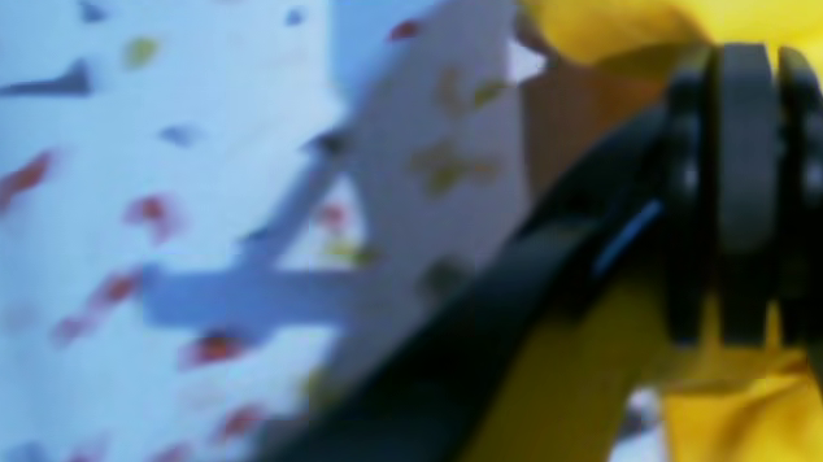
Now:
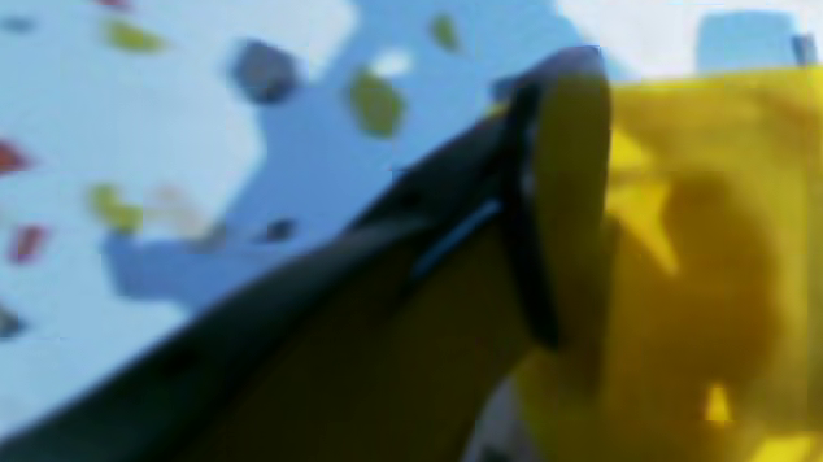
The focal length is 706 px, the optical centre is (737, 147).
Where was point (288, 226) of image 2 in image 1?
hidden
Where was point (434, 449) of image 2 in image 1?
on the gripper
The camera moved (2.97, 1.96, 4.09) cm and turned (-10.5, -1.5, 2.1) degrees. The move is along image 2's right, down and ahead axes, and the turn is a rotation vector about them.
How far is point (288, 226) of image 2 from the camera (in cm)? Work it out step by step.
In image 1: hidden, so can't triangulate
Depth by eye ~ 14.7 cm
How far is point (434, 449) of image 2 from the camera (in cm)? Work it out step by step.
In image 1: it moves with the camera, so can't triangulate
Depth by eye ~ 8.0 cm
